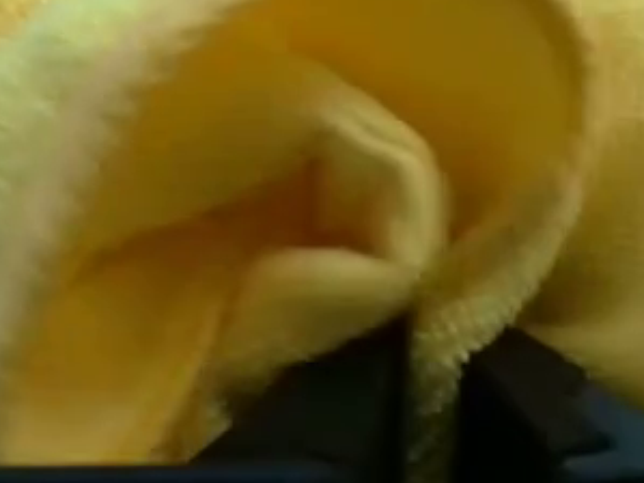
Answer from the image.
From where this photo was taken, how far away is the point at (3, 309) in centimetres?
7.0
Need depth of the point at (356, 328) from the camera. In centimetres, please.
8.6
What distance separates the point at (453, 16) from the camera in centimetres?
7.7
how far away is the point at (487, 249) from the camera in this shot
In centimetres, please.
8.1
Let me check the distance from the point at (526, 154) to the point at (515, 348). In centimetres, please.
2.3
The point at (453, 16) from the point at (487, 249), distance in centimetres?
2.7
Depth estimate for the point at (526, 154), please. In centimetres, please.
8.2
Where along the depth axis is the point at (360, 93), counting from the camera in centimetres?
8.4
